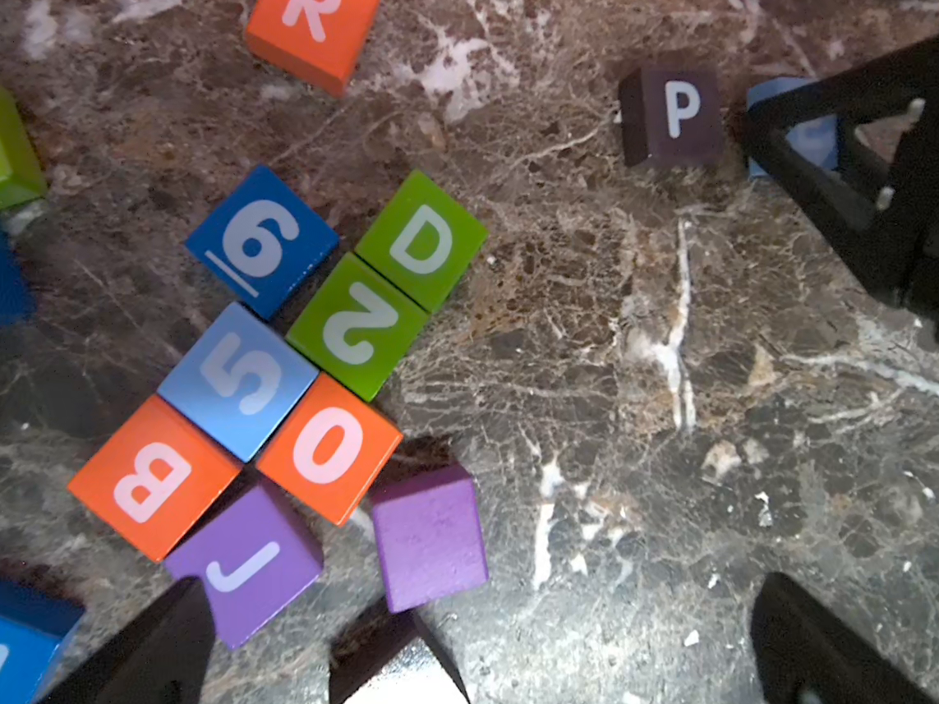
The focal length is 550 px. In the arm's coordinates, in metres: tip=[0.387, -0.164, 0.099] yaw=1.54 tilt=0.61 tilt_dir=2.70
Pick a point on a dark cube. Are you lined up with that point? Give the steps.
Dark cube: pixel (396, 697)
Where the gripper would land if lowered vertically: (417, 499)
Offset right in the picture ≈ -0.005 m
Offset up in the picture ≈ -0.051 m
Picture right, in the arm's axes = (cos(yaw), sin(yaw)) = (cos(1.54), sin(1.54)) = (0.031, 1.000)
Picture up, in the arm's axes = (-sin(yaw), cos(yaw)) = (-1.000, 0.031)
Move = offset right × picture right + offset up × picture up = -0.005 × (0.031, 1.000) + (-0.051) × (-1.000, 0.031) = (0.051, -0.007) m
Target = tip + move = (0.387, -0.164) + (0.051, -0.007) = (0.438, -0.171) m
Distance to move = √(0.051² + (-0.007)²) = 0.051 m
Lined up (within 0.02 m)? 0.051 ≥ 0.02, so no
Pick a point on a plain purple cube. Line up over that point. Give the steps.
Plain purple cube: pixel (430, 539)
Where the gripper would land if lowered vertically: (417, 499)
Offset right in the picture ≈ 0.004 m
Offset up in the picture ≈ -0.011 m
Picture right, in the arm's axes = (cos(yaw), sin(yaw)) = (cos(1.54), sin(1.54)) = (0.031, 1.000)
Picture up, in the arm's axes = (-sin(yaw), cos(yaw)) = (-1.000, 0.031)
Move = offset right × picture right + offset up × picture up = 0.004 × (0.031, 1.000) + (-0.011) × (-1.000, 0.031) = (0.011, 0.004) m
Target = tip + move = (0.387, -0.164) + (0.011, 0.004) = (0.398, -0.160) m
Distance to move = √(0.011² + 0.004²) = 0.012 m
Already lined up (within 0.02 m)? 0.012 < 0.02, so yes
